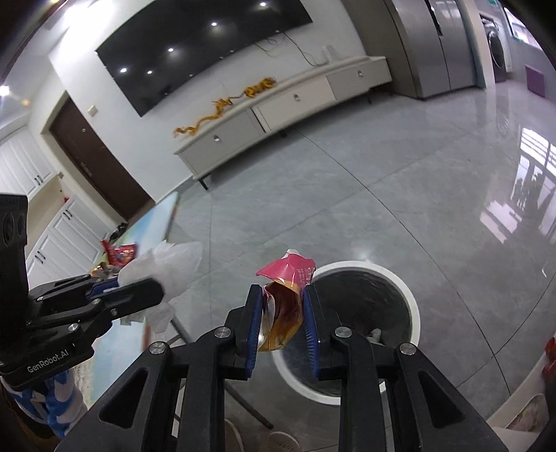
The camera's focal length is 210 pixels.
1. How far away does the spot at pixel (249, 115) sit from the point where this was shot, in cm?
130.7 cm or so.
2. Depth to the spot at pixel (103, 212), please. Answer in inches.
Roughly 83.6 in.
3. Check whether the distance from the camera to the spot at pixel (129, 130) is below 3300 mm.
yes
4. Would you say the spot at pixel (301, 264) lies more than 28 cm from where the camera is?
no
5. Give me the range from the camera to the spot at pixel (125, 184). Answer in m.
About 2.170 m from the camera.
